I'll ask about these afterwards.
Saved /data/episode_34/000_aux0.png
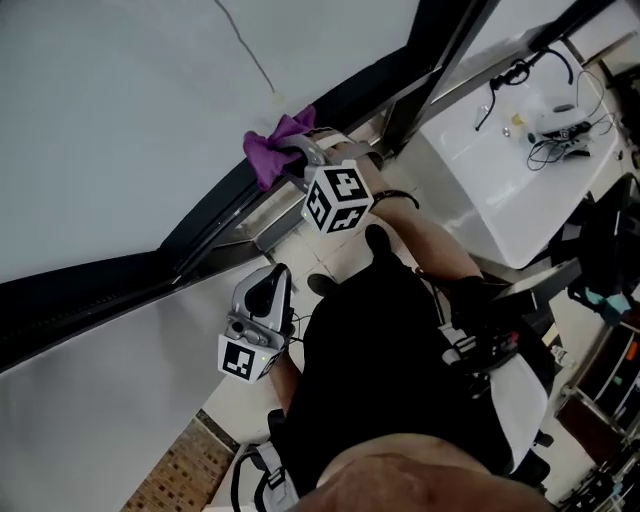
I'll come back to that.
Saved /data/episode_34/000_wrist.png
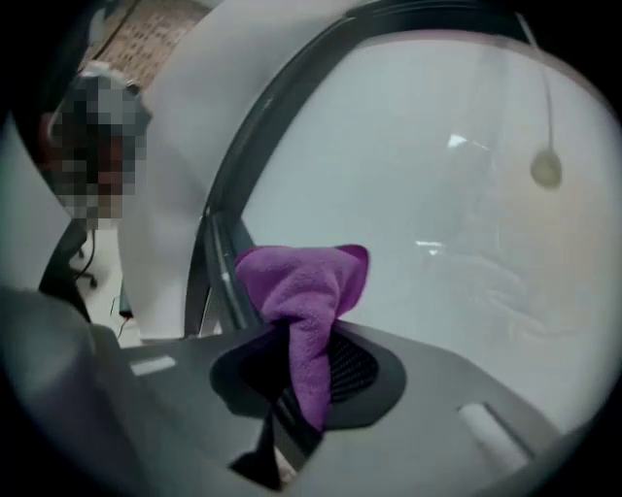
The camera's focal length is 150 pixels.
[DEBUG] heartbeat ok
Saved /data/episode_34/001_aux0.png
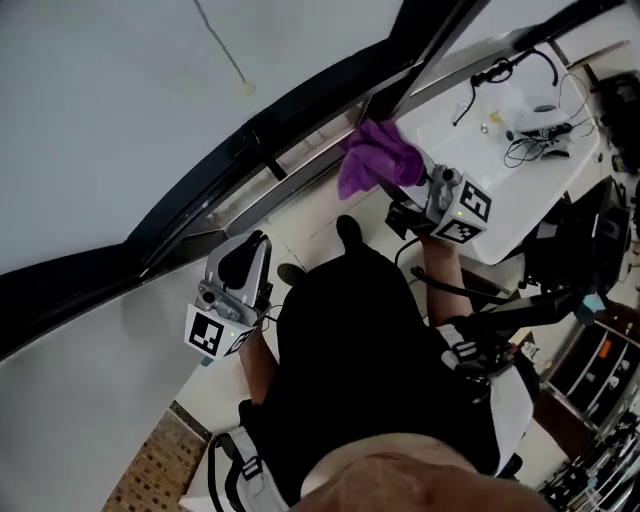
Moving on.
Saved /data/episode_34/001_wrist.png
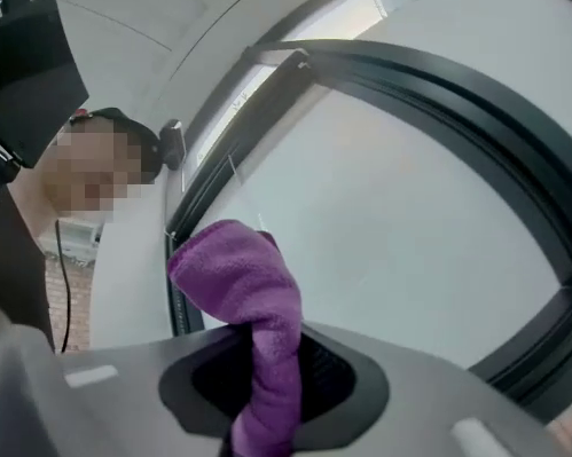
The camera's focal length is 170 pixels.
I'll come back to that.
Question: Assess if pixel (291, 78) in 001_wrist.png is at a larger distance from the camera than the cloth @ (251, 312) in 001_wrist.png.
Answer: yes

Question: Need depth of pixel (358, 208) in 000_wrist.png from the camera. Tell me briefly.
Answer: Approximately 196 mm.

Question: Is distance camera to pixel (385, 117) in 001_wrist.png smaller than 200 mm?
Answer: no

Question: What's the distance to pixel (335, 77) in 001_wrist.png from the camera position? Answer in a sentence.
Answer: The depth is 421 mm.

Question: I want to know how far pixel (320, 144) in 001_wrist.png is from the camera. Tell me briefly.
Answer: 425 mm, roughly.

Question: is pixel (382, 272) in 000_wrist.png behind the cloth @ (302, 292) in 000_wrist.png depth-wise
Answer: yes

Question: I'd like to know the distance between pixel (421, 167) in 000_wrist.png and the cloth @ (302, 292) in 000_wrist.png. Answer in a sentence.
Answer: It's about 200 mm.

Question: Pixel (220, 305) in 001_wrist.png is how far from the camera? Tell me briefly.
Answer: Somewhere near 85 mm.

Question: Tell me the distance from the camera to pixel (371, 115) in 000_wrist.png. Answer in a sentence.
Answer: It's about 198 mm away.

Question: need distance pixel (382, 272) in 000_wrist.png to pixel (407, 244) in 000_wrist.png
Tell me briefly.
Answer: Somewhere around 44 mm.

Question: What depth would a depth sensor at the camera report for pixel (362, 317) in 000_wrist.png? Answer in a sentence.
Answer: The camera is 171 mm from pixel (362, 317) in 000_wrist.png.

